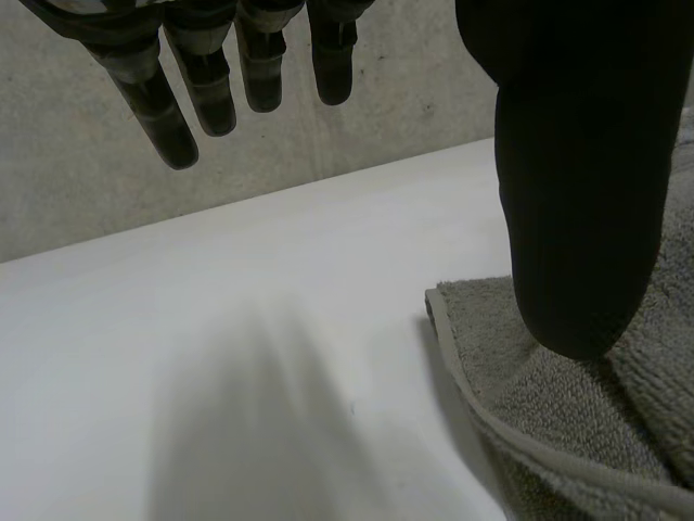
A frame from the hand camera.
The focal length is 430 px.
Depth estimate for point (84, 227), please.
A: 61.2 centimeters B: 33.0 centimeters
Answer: A
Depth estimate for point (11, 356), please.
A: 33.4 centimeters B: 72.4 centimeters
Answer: A
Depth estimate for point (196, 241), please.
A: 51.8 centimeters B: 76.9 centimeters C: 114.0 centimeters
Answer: A
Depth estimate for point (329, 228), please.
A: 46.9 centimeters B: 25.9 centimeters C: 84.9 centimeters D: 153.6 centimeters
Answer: A
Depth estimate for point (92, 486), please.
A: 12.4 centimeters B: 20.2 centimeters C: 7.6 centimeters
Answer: B
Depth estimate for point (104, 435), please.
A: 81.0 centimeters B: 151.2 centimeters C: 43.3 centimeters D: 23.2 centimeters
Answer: D
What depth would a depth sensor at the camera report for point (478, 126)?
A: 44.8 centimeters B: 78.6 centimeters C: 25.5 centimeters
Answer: B
